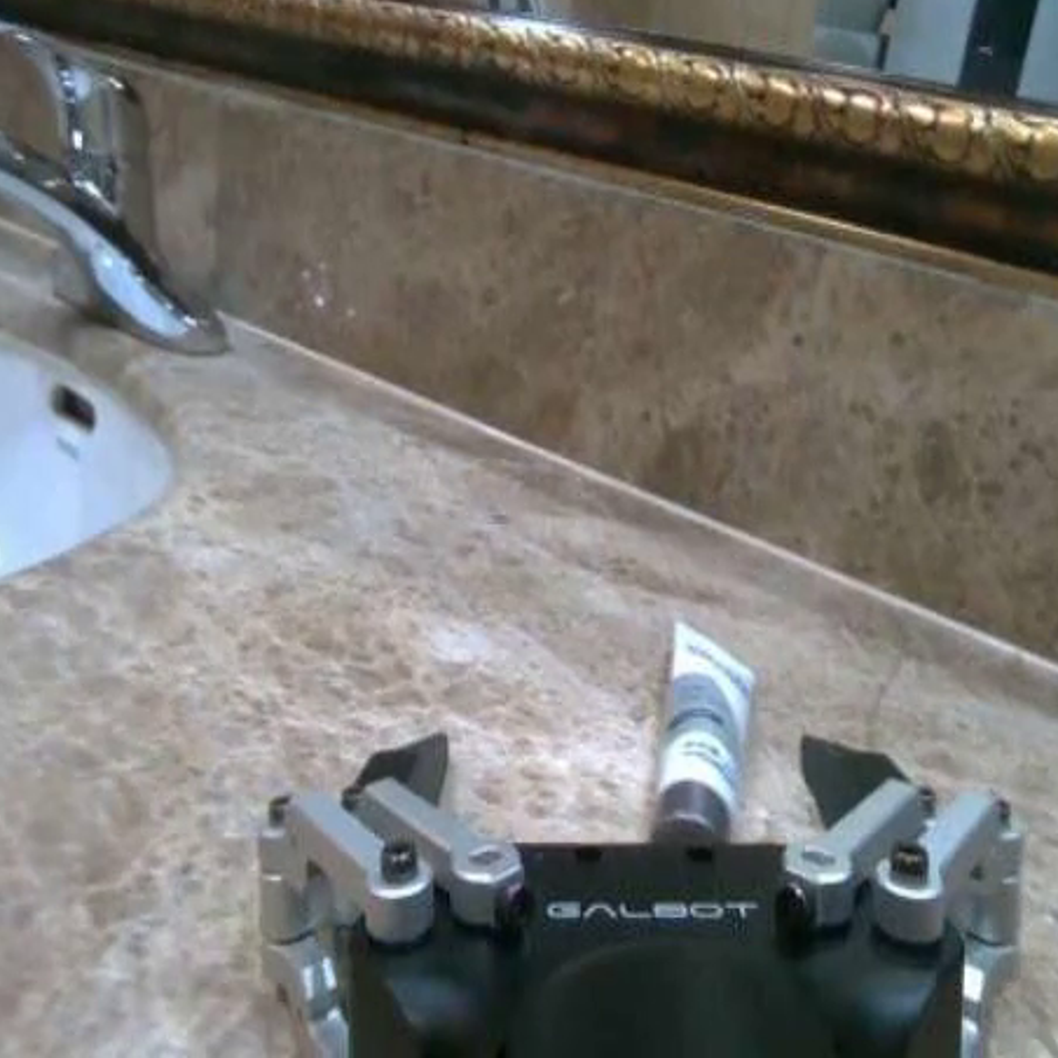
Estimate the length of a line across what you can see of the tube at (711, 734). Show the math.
Real span ≈ 2.7 cm
Endpoints: (662, 729), (748, 739)
Apparent span = √((748 - 662)² + (739 - 729)²) = 87 px
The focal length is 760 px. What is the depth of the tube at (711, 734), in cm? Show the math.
Depth = focal length · real span / apparent span = 760 · 2.7 / 87 = 23.6 cm
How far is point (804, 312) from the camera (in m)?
0.383
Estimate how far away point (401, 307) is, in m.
0.490
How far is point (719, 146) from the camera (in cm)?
38.4
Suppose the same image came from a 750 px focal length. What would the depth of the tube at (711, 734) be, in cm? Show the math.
Depth = focal length · real span / apparent span = 750 · 2.7 / 87 = 23.3 cm
